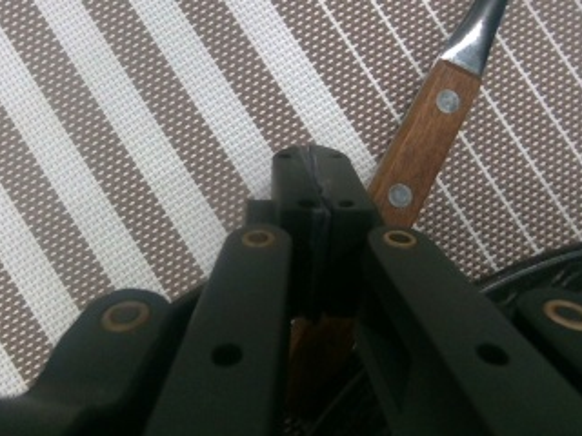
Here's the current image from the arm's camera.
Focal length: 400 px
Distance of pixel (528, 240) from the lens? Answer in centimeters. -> approximately 11.1 cm
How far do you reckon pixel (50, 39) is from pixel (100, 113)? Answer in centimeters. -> approximately 2.5 cm
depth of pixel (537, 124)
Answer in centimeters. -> approximately 11.3 cm
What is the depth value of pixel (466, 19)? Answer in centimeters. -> approximately 11.1 cm
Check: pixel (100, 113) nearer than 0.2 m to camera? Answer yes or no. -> yes
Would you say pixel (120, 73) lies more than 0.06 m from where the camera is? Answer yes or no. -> yes
